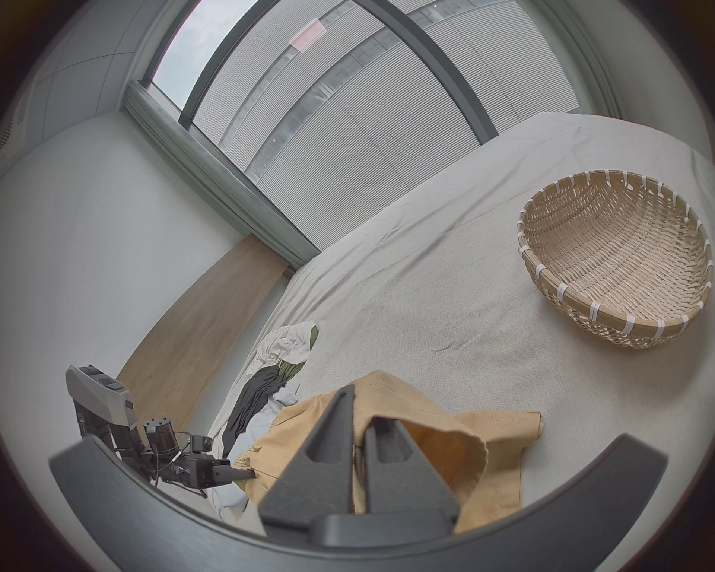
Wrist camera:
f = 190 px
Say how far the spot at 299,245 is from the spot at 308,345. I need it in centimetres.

99 centimeters

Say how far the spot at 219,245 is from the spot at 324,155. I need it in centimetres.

94 centimeters

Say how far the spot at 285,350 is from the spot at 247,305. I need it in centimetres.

68 centimeters

